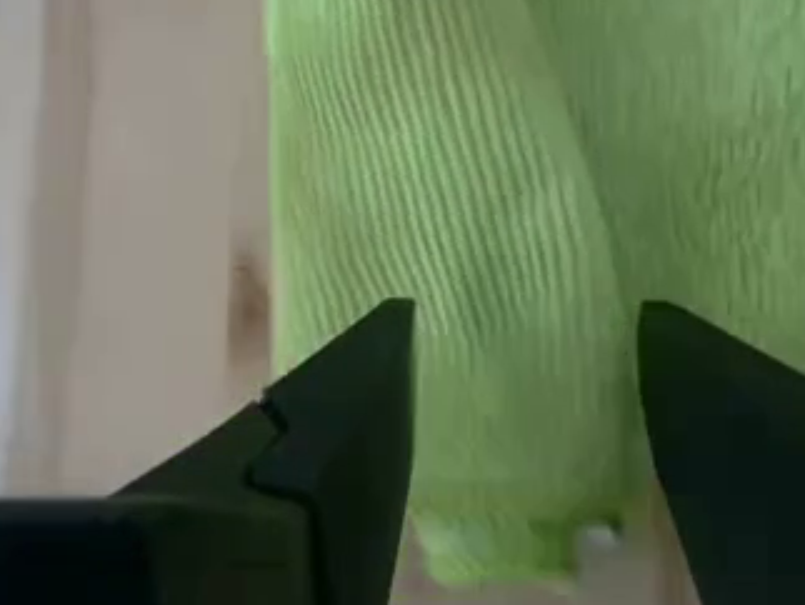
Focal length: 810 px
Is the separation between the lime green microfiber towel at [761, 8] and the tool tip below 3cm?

No

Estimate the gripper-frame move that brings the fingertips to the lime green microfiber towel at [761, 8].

3.9cm to the right, 3.9cm up, 3.5cm forward

